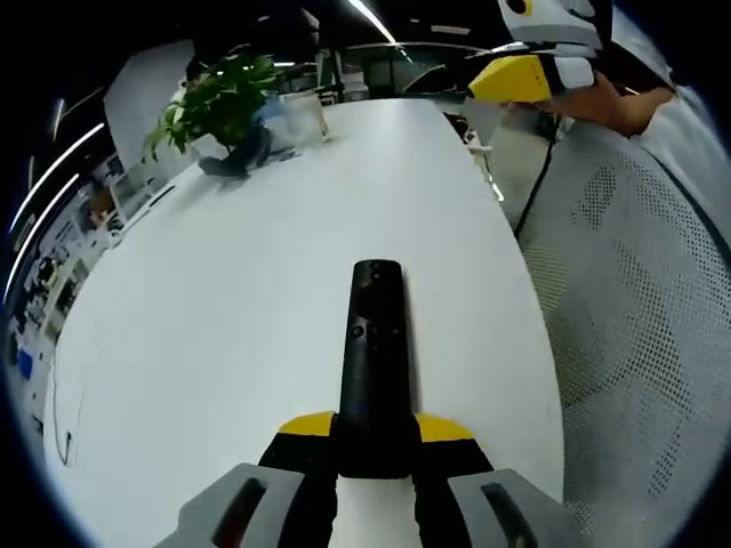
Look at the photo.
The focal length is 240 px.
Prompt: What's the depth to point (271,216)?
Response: 28.4 centimeters

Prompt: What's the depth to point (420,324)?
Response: 17.1 centimeters

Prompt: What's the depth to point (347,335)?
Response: 13.8 centimeters

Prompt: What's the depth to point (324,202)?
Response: 28.8 centimeters

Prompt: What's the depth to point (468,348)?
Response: 15.5 centimeters

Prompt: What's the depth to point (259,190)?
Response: 34.8 centimeters

